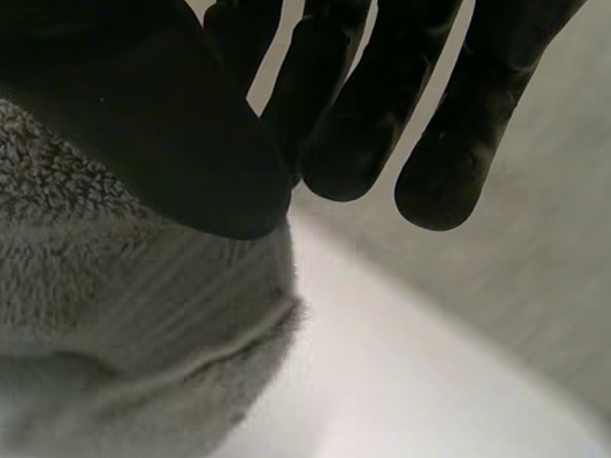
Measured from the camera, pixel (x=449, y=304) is 64.7 cm away.
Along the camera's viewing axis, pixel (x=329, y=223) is 66.5 cm out.
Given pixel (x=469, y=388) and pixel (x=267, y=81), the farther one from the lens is pixel (x=267, y=81).
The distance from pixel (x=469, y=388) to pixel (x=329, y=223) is 24.9 cm.
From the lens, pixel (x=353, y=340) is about 50.3 cm away.
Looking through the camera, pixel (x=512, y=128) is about 59.5 cm away.
